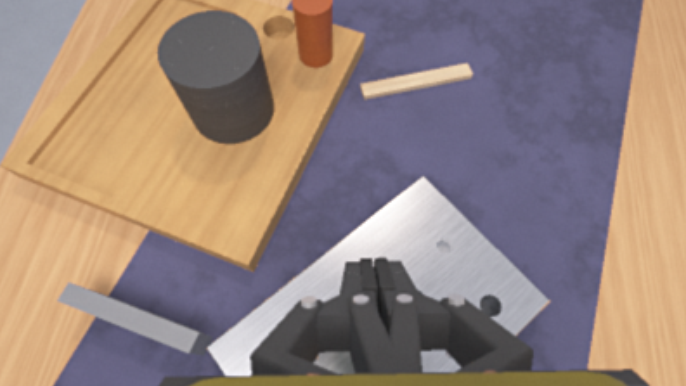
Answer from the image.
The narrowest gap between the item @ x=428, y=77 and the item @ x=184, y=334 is 16 centimeters.
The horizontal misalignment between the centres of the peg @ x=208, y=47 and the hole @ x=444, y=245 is 14 centimeters.
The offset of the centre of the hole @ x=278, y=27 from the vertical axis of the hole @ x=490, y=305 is 21 centimeters.
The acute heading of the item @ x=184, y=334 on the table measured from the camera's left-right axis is 20 deg.
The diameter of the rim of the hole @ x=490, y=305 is 1 centimeter.
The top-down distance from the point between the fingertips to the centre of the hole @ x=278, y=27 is 18 centimeters.
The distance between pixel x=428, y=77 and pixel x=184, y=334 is 21 centimeters.
